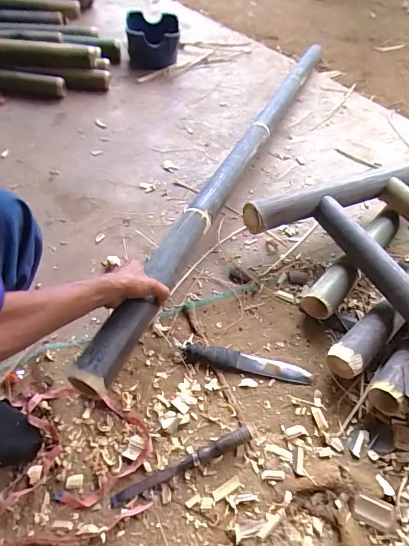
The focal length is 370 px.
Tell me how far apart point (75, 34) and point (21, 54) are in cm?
21.4

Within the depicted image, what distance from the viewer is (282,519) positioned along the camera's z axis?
582 mm

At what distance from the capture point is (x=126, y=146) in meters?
1.075

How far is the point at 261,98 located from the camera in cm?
127.4

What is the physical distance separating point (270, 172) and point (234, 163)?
0.605 ft

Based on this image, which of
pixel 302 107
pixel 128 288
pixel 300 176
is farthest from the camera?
pixel 302 107

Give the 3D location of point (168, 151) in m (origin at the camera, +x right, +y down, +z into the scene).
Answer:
(-0.106, -0.357, 1.081)

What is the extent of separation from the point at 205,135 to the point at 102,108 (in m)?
0.332

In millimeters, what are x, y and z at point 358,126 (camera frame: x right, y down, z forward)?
(525, -499, 1259)

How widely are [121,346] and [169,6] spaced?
1544mm

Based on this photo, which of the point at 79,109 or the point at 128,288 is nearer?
the point at 128,288

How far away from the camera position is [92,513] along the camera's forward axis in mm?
566

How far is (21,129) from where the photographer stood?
1.060 m

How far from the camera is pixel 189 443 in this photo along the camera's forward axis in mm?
636

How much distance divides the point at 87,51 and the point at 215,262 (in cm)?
83.4

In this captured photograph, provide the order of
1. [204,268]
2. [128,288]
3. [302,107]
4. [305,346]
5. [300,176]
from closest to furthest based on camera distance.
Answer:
[128,288]
[305,346]
[204,268]
[300,176]
[302,107]

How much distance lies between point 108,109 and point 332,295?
34.47 inches

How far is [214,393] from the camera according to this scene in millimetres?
686

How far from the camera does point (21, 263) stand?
0.495 metres

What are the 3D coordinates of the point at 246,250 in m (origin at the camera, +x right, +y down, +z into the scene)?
(0.103, -0.056, 0.899)

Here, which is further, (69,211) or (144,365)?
(69,211)

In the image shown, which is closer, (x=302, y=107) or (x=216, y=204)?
(x=216, y=204)

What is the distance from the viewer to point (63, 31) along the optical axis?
1213 mm
